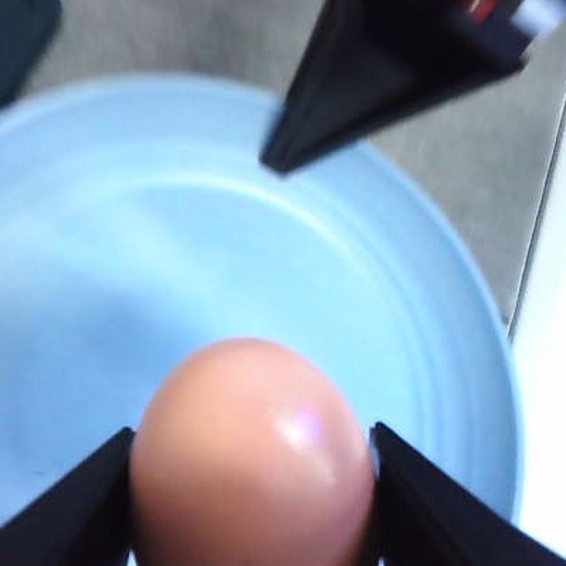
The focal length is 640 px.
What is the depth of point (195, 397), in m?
0.101
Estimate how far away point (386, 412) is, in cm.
23.5
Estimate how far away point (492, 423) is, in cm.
21.9
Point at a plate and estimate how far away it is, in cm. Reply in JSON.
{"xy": [105, 230], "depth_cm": 22.8}
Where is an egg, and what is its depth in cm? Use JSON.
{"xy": [253, 473], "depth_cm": 9.3}
